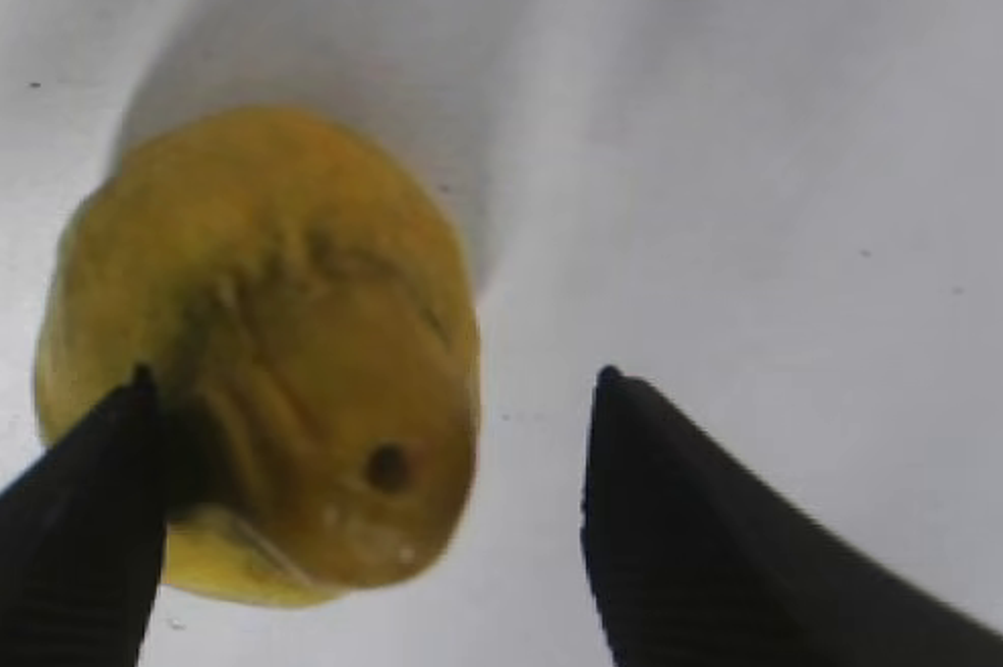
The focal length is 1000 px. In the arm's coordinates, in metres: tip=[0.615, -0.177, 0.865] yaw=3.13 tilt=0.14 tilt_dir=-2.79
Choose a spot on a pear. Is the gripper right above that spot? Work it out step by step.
Pear: pixel (265, 358)
Spot straight below the gripper: (377, 447)
Offset right in the picture ≈ -0.013 m
Offset up in the picture ≈ 0.015 m
Picture right, in the arm's axes = (cos(yaw), sin(yaw)) = (cos(3.13), sin(3.13)) = (-1.000, 0.012)
Picture up, in the arm's axes = (-sin(yaw), cos(yaw)) = (-0.012, -1.000)
Move = offset right × picture right + offset up × picture up = -0.013 × (-1.000, 0.012) + 0.015 × (-0.012, -1.000) = (0.013, -0.015) m
Target = tip + move = (0.615, -0.177) + (0.013, -0.015) = (0.628, -0.192) m
Distance to move = √(0.013² + (-0.015)²) = 0.01985 m
Lined up (within 0.02 m)? 0.01985 < 0.02, so yes
